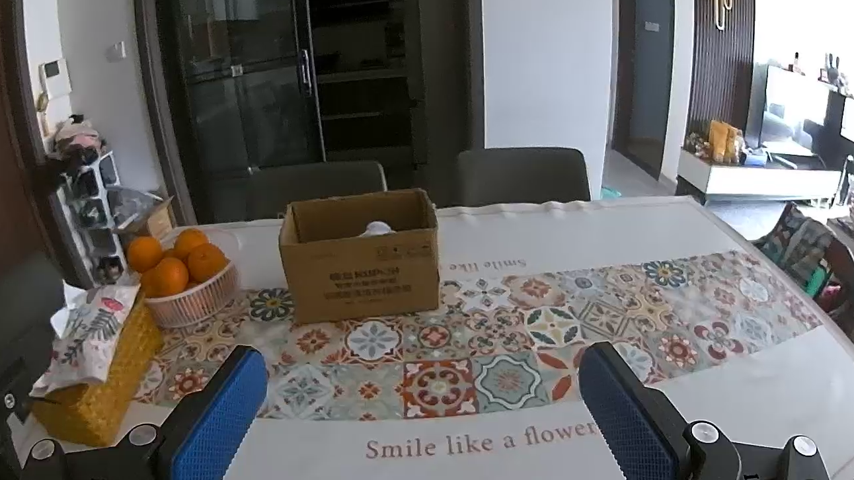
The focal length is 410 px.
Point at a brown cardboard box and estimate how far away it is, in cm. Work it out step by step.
Pixel: (340, 274)
Edge pixels: (283, 265), (437, 247)
Size in pixels = √((437 - 283)² + (265 - 247)²) = 155 px
Physical size ≈ 22.8 cm
Distance = focal length × physical size / size in pixels = 410 × 22.8 / 155 = 60.3 cm
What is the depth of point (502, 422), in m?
0.454
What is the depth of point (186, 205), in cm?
188.8
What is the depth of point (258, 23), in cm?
155.4
